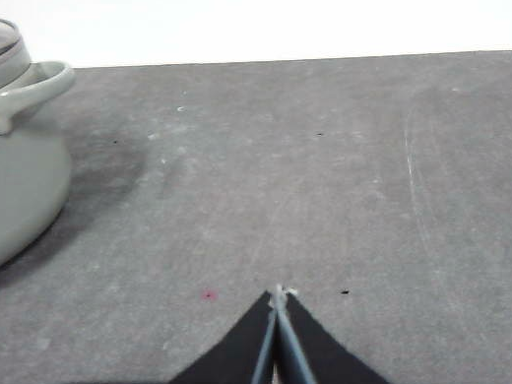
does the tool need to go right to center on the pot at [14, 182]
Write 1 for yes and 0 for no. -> 0
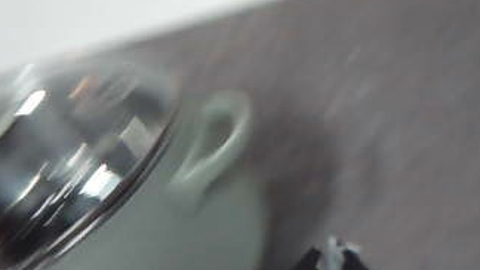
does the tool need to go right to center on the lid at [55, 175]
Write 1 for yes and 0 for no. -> 0
